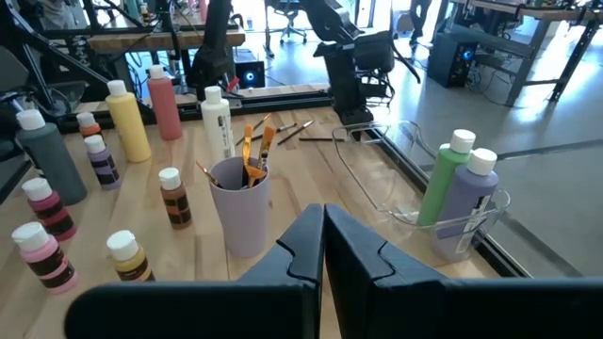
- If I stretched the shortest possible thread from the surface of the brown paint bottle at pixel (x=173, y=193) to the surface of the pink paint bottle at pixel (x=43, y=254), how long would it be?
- around 13 centimetres
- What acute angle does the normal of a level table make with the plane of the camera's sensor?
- around 36 deg
